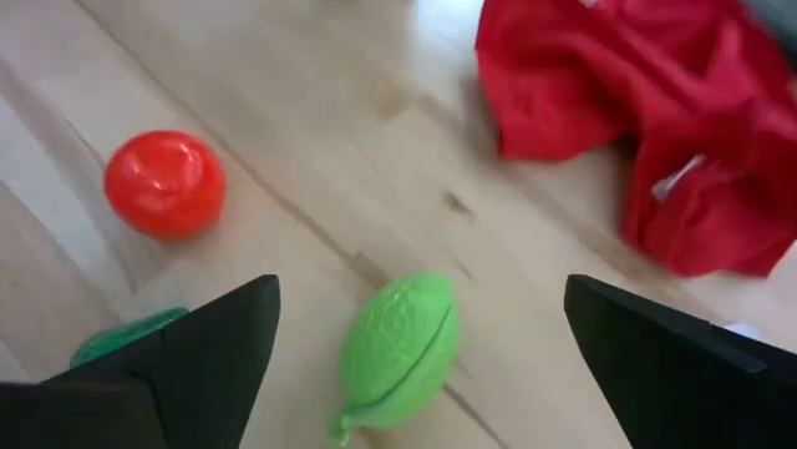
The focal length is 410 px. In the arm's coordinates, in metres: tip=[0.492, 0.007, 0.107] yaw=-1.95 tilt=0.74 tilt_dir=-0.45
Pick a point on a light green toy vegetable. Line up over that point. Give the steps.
Light green toy vegetable: at (399, 346)
Going straight down, the gripper lands at: (412, 326)
Error right in the picture ≈ -0.006 m
Error up in the picture ≈ -0.008 m
Picture right, in the arm's axes = (cos(yaw), sin(yaw)) = (cos(-1.95), sin(-1.95)) = (-0.370, -0.929)
Picture up, in the arm's axes = (-sin(yaw), cos(yaw)) = (0.929, -0.370)
Move = error right × picture right + error up × picture up = -0.006 × (-0.370, -0.929) + (-0.008) × (0.929, -0.370) = (-0.005, 0.009) m
New position = tip + move = (0.492, 0.007) + (-0.005, 0.009) = (0.487, 0.016) m
Distance to move = √((-0.005)² + 0.009²) = 0.010 m
Lined up before moving (within 0.02 m)? 0.010 < 0.02, so yes
